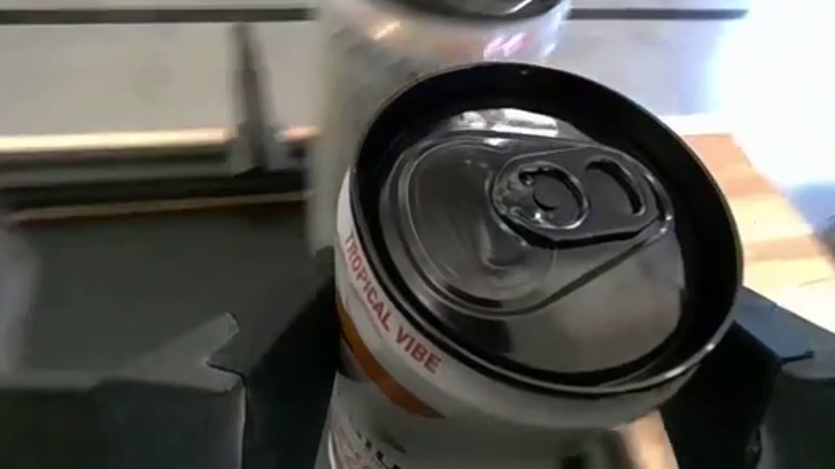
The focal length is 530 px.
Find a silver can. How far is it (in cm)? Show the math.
Pixel: (539, 276)
Edge pixels: (337, 263), (740, 276)
Size in pixels = √((740 − 337)² + (276 − 263)²) = 403 px
Actual size ≈ 5.4 cm
Depth = focal length × actual size / size in pixels = 530 × 5.4 / 403 = 7.1 cm
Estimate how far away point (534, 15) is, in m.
0.102
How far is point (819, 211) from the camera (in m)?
1.520
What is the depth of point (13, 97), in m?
1.291
